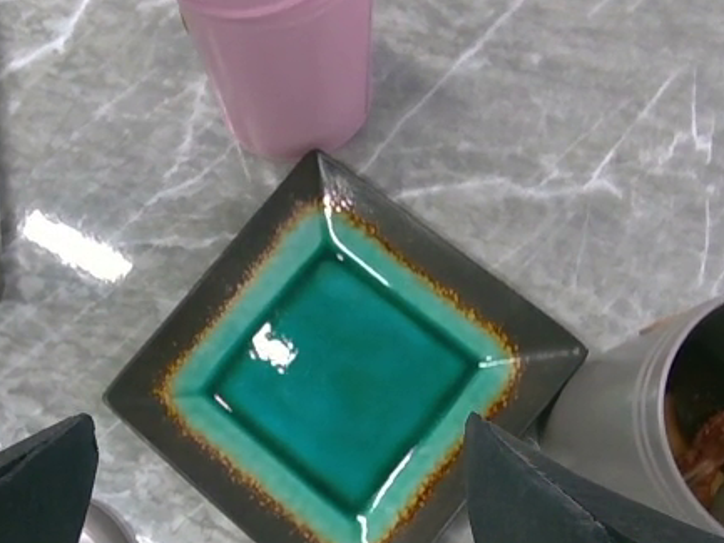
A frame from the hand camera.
In the left-right direction, how far is the grey canister at pixel (604, 430) from the fingers in inches? Digits only. Use signs: + is right. Answer: 5.6
If the hand keeps moving straight where it points, how far until the fingertips are level with the grey canister at pixel (604, 430) in inches? Digits only. Answer: 3.2
How far must the jaws travel forward to reach the level of the pink canister at pixel (276, 20) in inches? Digits only. Answer: 9.0
